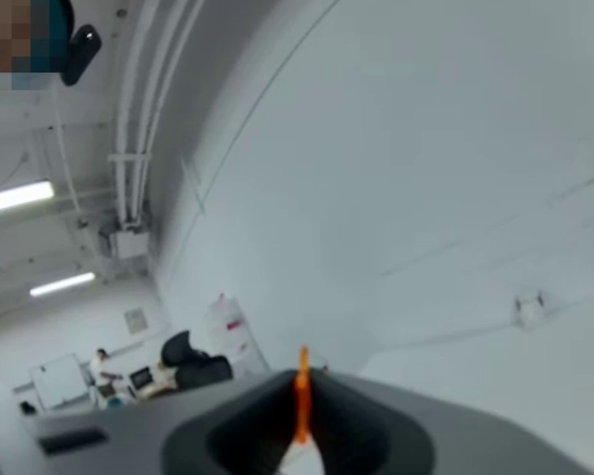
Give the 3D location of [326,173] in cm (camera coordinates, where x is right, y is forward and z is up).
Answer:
(12.2, 91.6, 27.3)

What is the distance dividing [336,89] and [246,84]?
2.246 ft

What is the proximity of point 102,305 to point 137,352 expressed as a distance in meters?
1.394

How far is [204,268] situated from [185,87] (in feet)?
6.036

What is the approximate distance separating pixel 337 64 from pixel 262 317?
1.513 m

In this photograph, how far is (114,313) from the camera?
4111 millimetres

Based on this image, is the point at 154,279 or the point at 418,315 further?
the point at 154,279

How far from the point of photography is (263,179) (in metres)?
1.213

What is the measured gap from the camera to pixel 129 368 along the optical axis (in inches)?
147.03

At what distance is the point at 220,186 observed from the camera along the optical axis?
1.587 metres

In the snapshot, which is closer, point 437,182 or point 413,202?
point 437,182

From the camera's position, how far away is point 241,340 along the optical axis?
5.207 feet

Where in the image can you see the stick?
(302,398)

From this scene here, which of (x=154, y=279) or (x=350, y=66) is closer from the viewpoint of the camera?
(x=350, y=66)

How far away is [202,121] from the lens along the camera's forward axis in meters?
1.658

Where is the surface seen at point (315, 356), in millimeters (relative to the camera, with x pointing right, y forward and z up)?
(108, 1133, -680)

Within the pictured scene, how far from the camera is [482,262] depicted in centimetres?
53.7

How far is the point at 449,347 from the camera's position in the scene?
1.907 feet
